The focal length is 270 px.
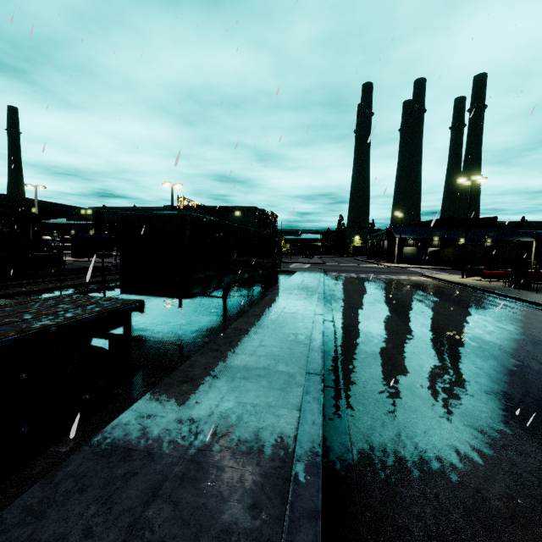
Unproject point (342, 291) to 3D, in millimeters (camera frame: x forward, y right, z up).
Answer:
(17906, 4728, -1371)

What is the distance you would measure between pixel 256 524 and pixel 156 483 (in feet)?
3.68

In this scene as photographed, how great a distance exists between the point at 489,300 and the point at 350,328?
12528mm

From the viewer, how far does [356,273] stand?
3331 centimetres

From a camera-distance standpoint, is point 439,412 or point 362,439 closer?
point 362,439

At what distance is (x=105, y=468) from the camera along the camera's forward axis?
295 centimetres

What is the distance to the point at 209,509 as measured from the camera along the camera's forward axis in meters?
2.54

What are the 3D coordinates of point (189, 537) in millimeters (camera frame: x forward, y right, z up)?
(2287, -690, -2248)

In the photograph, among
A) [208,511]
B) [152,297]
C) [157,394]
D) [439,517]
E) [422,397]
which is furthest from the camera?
[152,297]

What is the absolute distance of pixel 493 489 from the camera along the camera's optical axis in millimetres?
3168

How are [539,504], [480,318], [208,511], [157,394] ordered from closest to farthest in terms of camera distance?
[208,511]
[539,504]
[157,394]
[480,318]

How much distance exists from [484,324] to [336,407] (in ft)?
31.1

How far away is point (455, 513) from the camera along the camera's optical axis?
285cm

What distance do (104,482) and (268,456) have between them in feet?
5.70

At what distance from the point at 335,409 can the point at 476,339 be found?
23.0 ft

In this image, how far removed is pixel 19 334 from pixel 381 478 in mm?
5104

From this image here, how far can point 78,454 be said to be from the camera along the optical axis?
3.14 m

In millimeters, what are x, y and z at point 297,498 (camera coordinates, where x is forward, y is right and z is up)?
(2650, 261, -2224)

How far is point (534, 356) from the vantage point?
745 cm

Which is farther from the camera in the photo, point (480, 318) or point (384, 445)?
point (480, 318)

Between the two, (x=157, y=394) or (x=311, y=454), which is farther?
(x=157, y=394)

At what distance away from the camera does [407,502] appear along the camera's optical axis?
2.96 m

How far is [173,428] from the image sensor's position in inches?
143
